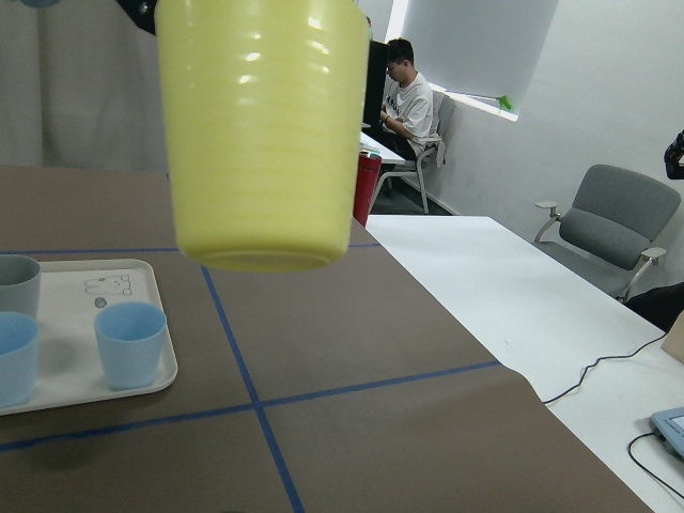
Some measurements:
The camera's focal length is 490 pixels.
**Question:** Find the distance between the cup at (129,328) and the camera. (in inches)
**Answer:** 23.3 in.

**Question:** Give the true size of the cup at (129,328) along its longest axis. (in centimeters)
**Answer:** 9.8 cm.

